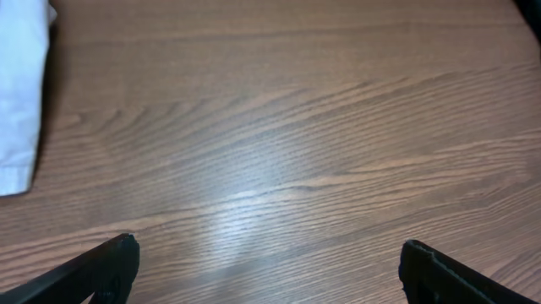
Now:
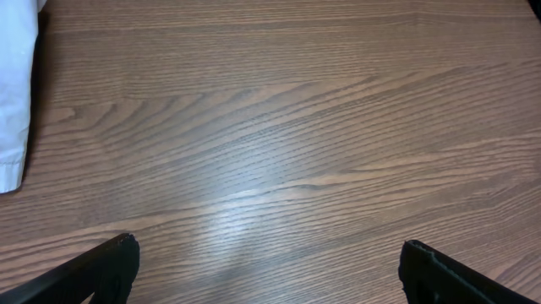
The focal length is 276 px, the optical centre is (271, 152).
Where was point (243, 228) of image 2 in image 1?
[242, 227]
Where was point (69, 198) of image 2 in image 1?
[75, 200]
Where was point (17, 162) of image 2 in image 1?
[27, 165]
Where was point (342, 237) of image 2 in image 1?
[338, 236]
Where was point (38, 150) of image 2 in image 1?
[47, 154]
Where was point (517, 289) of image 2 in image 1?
[512, 287]
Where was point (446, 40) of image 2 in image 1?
[437, 47]
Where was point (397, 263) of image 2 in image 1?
[394, 262]
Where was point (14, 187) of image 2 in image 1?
[24, 189]
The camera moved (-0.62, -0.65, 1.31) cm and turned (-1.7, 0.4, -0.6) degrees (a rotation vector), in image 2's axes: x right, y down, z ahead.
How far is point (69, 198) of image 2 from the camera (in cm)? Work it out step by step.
Match in image 1: (75, 200)
Lens distortion: small
Corrected for the turn = (75, 200) rotated by (1.7, -0.4, 0.6) degrees = (73, 190)
Shift in y = 190 - 198 = -8 px, too small to triangulate
Depth by eye ≈ 25.6 cm
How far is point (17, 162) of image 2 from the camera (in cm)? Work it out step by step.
Match in image 1: (27, 165)
Lens distortion: small
Corrected for the turn = (27, 165) rotated by (1.7, -0.4, 0.6) degrees = (24, 154)
Shift in y = 154 - 162 = -8 px, too small to triangulate
Depth by eye ≈ 23.1 cm
